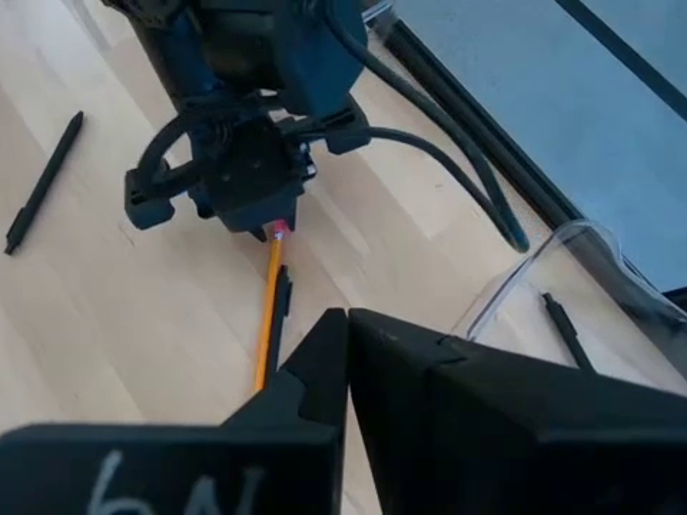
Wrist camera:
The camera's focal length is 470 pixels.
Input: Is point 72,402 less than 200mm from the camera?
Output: no
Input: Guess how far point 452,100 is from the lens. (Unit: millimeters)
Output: It's about 454mm away.
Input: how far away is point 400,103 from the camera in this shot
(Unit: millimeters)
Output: Estimated at 461mm.
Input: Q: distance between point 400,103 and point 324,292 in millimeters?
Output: It's about 205mm.
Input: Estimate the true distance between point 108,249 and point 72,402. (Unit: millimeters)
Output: ~127mm
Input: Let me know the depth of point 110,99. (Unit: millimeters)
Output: Roughly 419mm.
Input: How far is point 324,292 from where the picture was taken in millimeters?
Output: Looks like 397mm.
